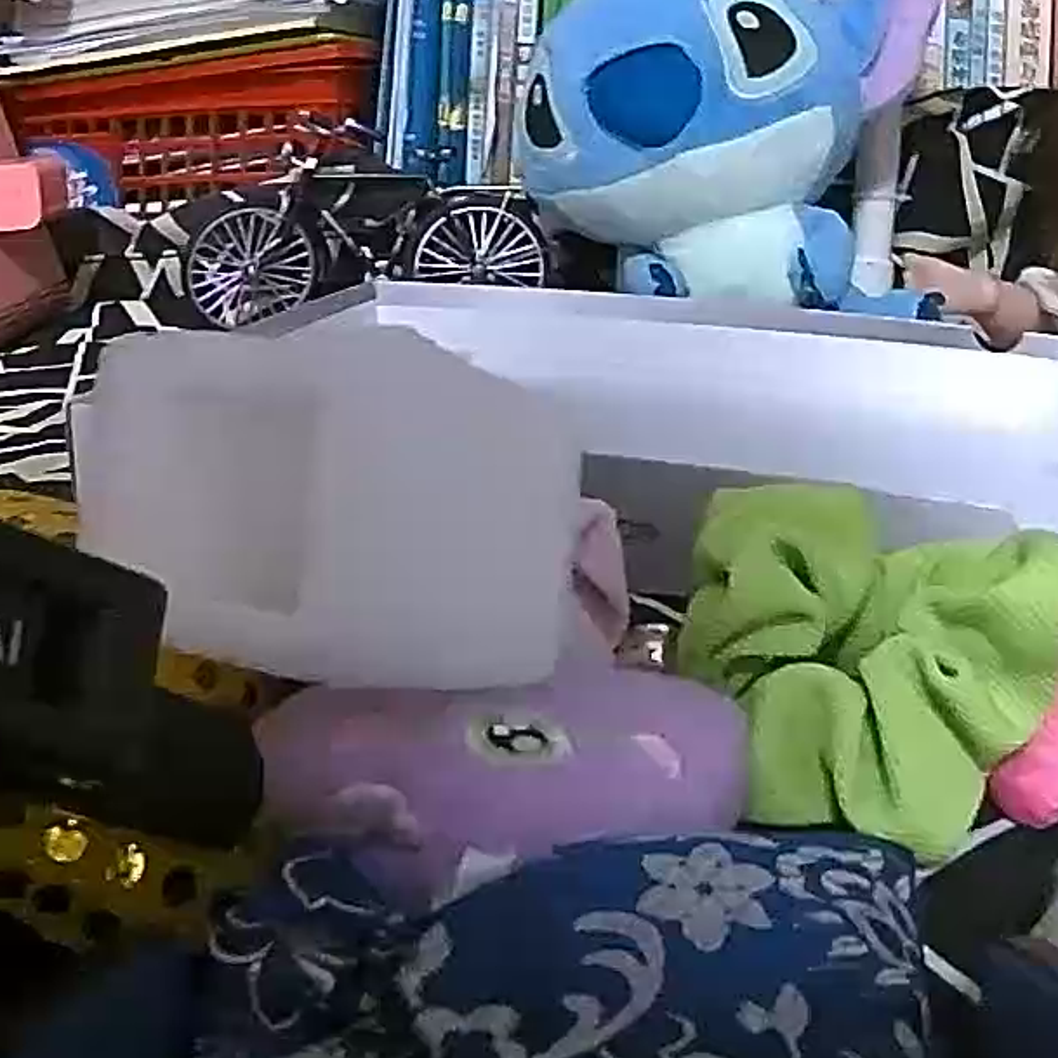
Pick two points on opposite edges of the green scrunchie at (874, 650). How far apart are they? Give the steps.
Actual size ≈ 6.8 cm
Opposite edges: (679, 626), (1051, 713)
Size in the image = √((1051 − 679)² + (713 − 626)²) = 382 px
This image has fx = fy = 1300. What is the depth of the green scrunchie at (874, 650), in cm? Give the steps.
Depth = focal length × actual size ÷ size in the image = 1300 × 6.8 ÷ 382 = 23.1 cm
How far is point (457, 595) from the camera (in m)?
0.18
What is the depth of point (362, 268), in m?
0.61
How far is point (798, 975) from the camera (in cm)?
14.3
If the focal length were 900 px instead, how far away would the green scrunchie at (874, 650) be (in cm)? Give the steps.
Depth = focal length × actual size ÷ size in the image = 900 × 6.8 ÷ 382 = 16.0 cm
